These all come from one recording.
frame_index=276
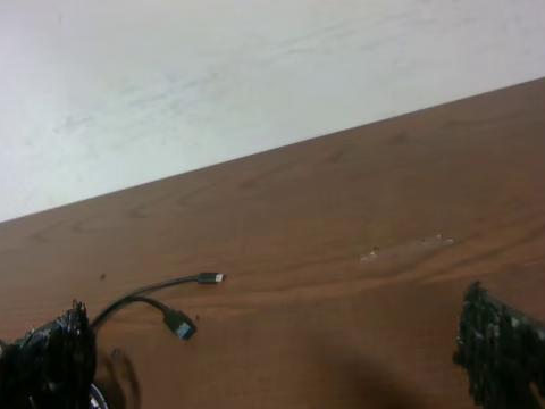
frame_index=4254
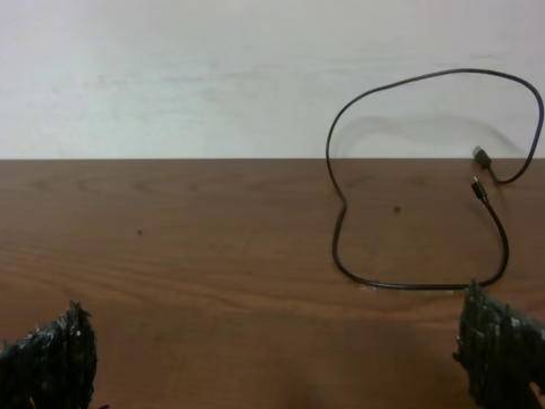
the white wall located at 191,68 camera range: 58.8 cm
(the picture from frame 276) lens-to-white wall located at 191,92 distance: 58.2 cm
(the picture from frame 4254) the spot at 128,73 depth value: 61.0 cm
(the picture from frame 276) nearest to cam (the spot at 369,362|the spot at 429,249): the spot at 369,362
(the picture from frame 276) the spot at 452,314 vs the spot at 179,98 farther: the spot at 179,98
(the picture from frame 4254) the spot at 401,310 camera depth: 32.1 cm
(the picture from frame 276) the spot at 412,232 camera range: 35.4 cm
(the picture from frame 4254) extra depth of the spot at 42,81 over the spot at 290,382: 37.3 cm
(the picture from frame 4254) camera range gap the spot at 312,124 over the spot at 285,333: 28.4 cm
